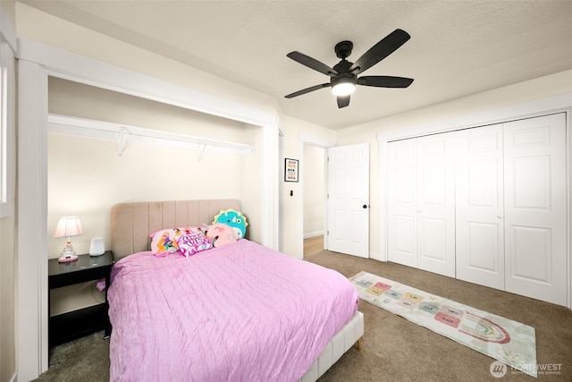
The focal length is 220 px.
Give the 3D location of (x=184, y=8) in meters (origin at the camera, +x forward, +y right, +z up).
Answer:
(1.50, -0.70, 1.26)

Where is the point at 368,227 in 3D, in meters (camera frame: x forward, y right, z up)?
(3.88, 1.48, -0.66)

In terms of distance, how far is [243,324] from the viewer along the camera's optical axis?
110 cm

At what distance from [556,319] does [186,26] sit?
13.8ft

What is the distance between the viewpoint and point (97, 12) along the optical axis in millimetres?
1537

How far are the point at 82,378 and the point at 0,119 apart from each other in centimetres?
174

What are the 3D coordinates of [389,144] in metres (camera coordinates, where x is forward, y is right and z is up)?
(3.68, 1.76, 0.79)

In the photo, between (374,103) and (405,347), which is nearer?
(405,347)

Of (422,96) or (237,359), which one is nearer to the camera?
(237,359)

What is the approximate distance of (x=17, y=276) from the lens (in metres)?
1.42

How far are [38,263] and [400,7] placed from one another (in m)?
3.02

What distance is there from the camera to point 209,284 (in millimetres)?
1522

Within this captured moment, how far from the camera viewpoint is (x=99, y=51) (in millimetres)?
1761

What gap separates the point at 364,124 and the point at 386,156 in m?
0.75

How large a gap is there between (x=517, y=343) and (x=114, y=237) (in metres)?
3.70

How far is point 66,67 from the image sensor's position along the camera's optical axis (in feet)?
5.25

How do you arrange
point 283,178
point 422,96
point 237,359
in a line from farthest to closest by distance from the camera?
point 283,178 > point 422,96 > point 237,359

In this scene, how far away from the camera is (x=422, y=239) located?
3355 millimetres

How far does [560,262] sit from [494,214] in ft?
2.32

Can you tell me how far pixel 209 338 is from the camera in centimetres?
99

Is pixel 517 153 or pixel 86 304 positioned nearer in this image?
pixel 86 304

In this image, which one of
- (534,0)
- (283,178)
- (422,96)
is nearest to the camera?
(534,0)

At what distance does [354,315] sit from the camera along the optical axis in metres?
1.67
